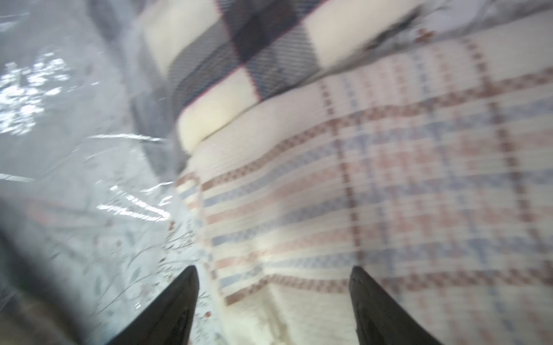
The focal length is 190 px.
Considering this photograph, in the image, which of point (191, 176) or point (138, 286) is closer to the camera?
point (191, 176)

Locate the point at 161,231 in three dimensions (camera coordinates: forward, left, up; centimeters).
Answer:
(23.0, 13.3, -6.9)

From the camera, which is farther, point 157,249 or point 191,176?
point 157,249

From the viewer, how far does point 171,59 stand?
0.625 ft

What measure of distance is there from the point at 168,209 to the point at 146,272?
0.08 m

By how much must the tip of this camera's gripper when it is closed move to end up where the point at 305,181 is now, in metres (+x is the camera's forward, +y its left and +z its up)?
(0.036, -0.021, 0.043)

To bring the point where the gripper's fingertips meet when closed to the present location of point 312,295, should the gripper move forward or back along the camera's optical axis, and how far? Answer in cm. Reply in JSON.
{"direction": "forward", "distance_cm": 3.6}

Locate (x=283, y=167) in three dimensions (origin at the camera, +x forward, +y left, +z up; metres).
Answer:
(0.139, -0.007, 0.001)

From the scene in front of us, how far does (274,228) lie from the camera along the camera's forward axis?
0.463 feet

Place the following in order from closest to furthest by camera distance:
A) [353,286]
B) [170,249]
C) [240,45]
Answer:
[353,286] → [240,45] → [170,249]

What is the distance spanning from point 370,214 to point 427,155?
1.74 inches

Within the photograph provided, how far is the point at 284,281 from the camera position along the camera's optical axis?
5.57 inches

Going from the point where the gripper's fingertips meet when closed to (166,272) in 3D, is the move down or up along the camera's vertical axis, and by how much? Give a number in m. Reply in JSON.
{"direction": "down", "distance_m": 0.063}

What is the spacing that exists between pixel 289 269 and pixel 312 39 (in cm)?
15.7

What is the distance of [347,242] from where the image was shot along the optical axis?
0.392ft

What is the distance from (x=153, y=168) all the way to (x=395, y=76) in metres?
0.25

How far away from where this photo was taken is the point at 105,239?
0.863ft

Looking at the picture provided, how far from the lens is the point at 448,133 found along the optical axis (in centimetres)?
10.7

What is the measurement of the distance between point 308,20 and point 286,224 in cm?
13.7

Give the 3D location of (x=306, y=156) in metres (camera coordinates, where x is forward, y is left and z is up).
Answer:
(0.131, -0.022, 0.008)

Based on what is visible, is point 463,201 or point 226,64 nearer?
point 463,201

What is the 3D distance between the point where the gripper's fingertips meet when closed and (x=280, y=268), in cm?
5.0

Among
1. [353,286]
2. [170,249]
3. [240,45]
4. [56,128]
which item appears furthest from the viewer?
[56,128]

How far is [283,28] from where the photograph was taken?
0.14 metres

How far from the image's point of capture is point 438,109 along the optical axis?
0.11 m

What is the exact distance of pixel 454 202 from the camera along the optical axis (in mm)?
107

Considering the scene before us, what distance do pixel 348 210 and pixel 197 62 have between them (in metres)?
0.17
